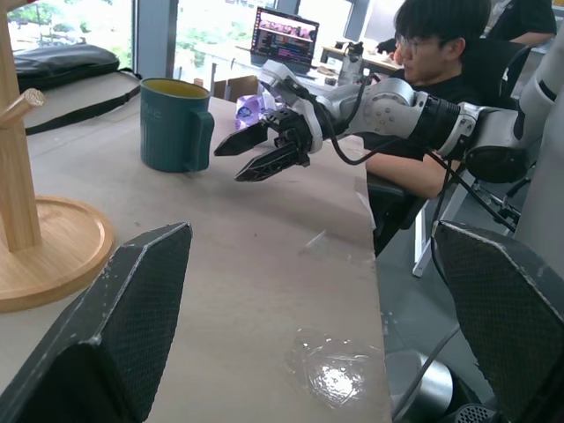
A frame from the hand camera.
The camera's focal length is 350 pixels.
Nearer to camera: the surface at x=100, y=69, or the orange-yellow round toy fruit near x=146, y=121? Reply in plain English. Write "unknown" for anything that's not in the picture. unknown
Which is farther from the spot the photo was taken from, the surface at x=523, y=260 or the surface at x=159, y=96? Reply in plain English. I'd go with the surface at x=159, y=96.
